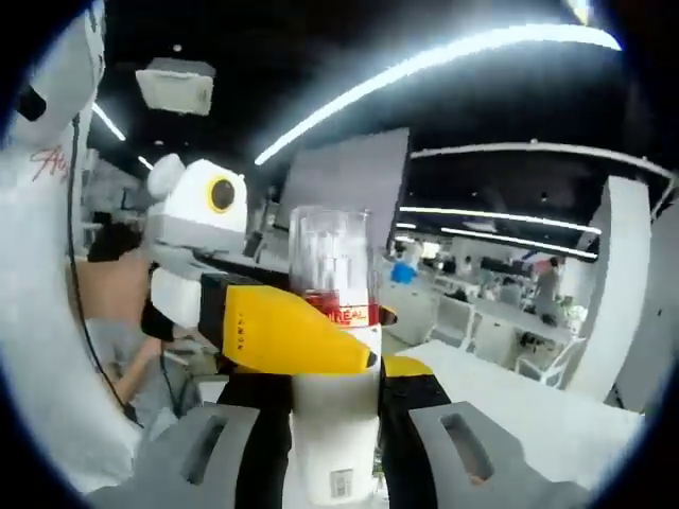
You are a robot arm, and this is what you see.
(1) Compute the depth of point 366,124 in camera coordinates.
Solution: ~2.638 m
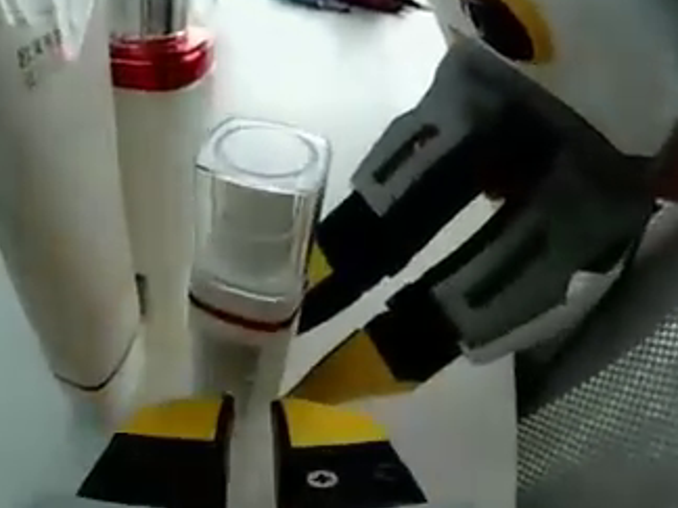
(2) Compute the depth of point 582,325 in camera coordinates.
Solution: ~0.201 m
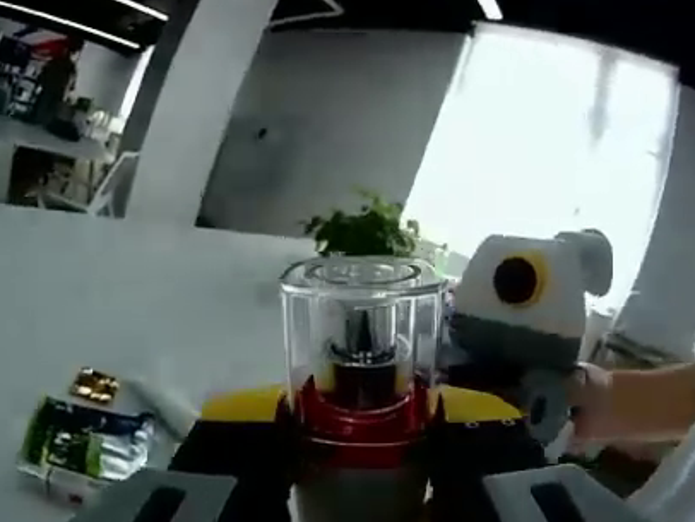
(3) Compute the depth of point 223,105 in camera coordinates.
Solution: ~2.784 m
